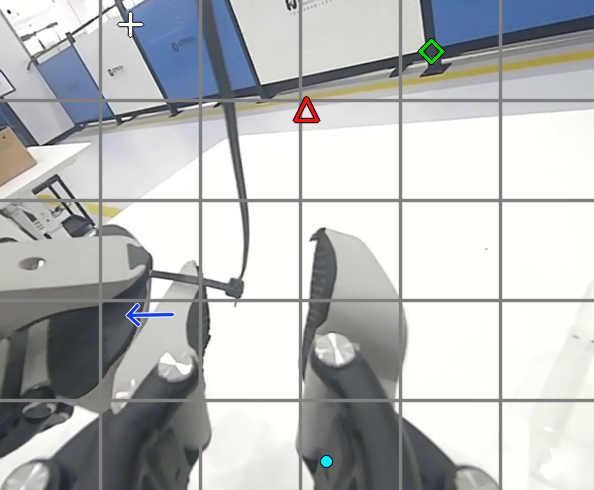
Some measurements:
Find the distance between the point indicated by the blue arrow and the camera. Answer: 4.0 in
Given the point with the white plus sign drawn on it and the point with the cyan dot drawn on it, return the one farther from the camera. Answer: the point with the white plus sign drawn on it
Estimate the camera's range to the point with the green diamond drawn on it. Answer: 92.8 in
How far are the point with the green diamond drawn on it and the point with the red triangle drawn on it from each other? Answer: 29.7 in
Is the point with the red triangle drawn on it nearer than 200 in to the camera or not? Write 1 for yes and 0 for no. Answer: 1
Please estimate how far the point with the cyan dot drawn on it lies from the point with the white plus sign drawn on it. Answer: 161.9 in
